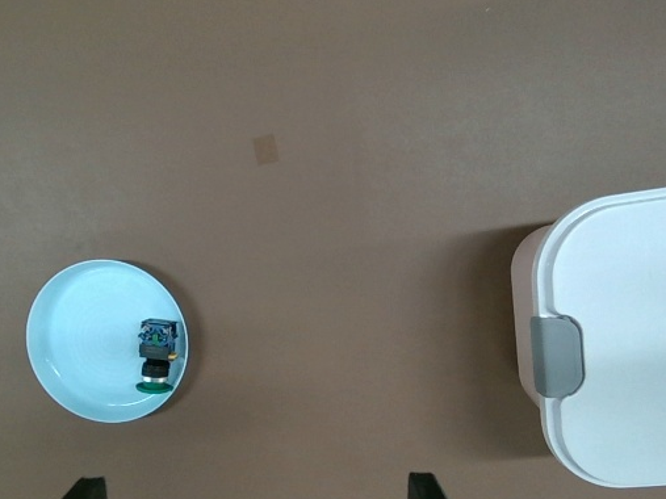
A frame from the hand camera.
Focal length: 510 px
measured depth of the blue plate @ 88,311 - 0.578 m.
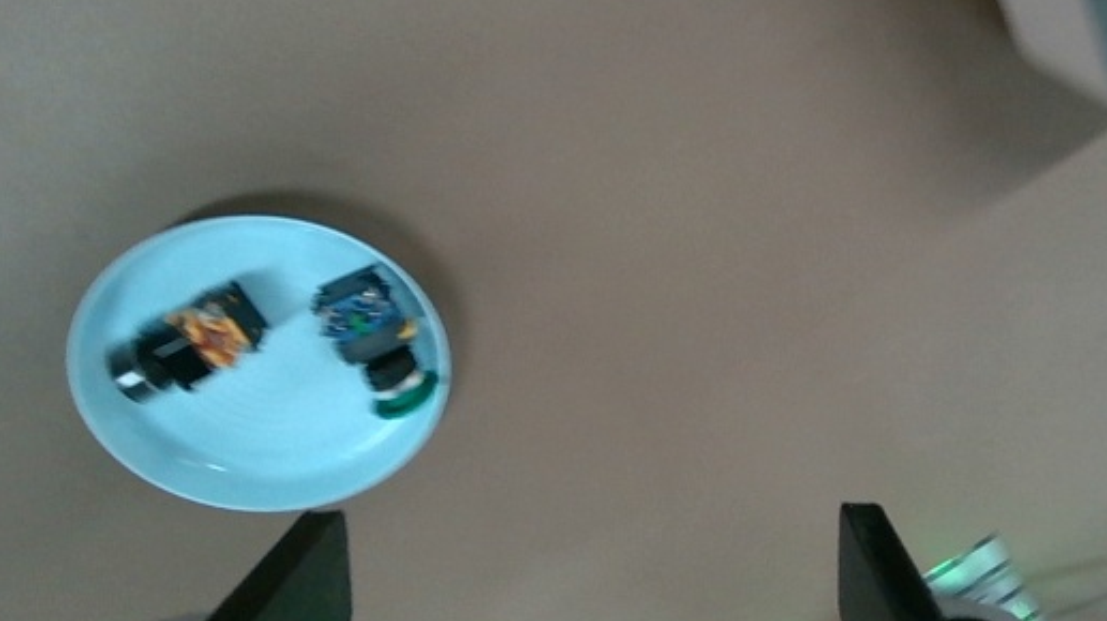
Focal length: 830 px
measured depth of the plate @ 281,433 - 0.476 m.
